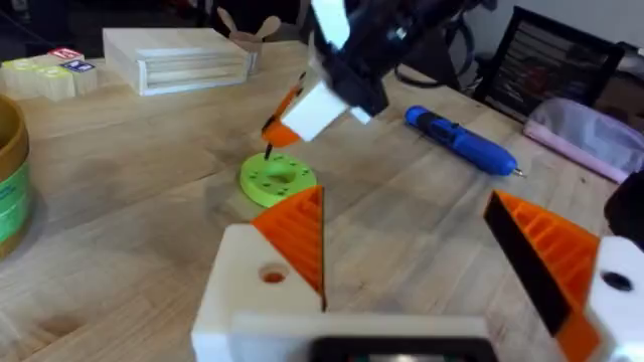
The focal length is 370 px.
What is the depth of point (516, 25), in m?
1.617
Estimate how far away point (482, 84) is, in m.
1.782
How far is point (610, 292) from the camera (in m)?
0.103
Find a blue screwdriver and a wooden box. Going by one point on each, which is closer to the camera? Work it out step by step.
Blue screwdriver: at (463, 143), depth: about 62.5 cm
Wooden box: at (177, 55), depth: about 55.9 cm
Comparison: 55.9 < 62.5
Answer: wooden box
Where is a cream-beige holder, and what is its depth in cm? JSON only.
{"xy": [242, 47], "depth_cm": 64.6}
